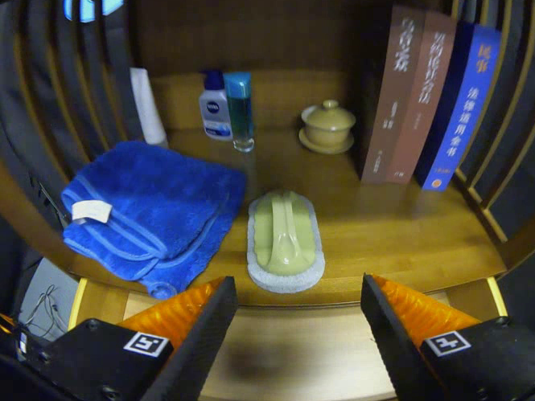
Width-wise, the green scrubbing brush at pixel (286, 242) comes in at 7.0cm.
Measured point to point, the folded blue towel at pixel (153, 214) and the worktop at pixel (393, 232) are 26.2cm apart.
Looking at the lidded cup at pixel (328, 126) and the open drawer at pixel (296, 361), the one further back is the lidded cup.
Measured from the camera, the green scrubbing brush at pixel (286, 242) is 22.0cm away.
